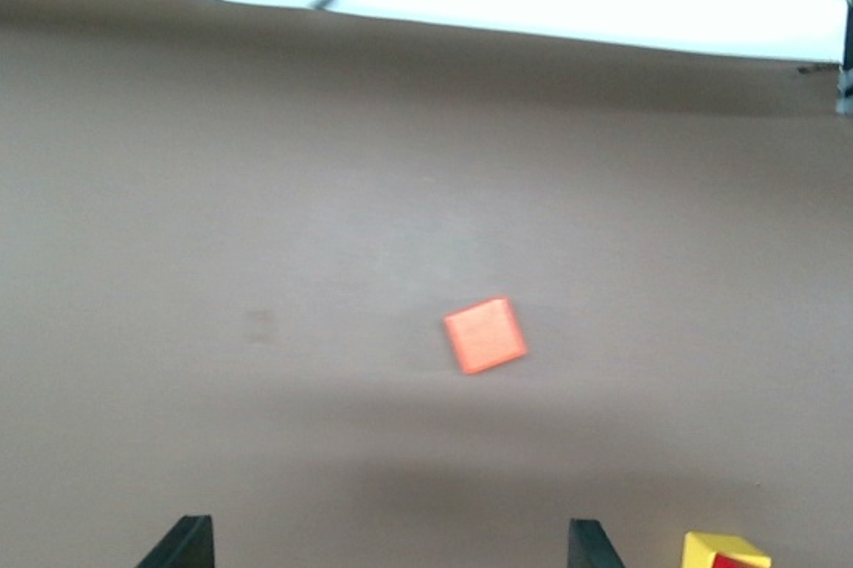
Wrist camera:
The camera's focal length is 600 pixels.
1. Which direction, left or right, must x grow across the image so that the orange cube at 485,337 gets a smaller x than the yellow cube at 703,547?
Right
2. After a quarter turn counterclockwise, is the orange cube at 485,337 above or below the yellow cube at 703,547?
Below
